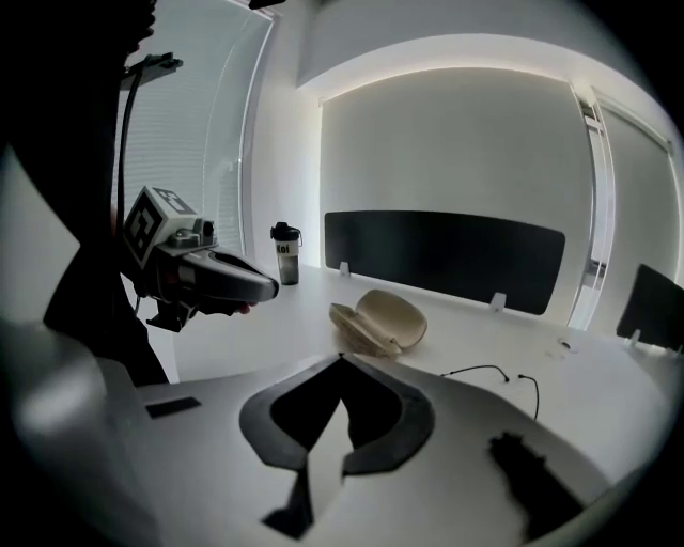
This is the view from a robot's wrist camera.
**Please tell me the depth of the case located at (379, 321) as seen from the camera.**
about 0.325m

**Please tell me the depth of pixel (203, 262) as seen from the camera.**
about 0.131m

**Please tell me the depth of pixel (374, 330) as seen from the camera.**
about 0.297m

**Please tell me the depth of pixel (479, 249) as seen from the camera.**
about 0.360m

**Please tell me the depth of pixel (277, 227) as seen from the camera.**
about 0.495m

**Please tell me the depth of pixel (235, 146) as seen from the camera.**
about 0.520m

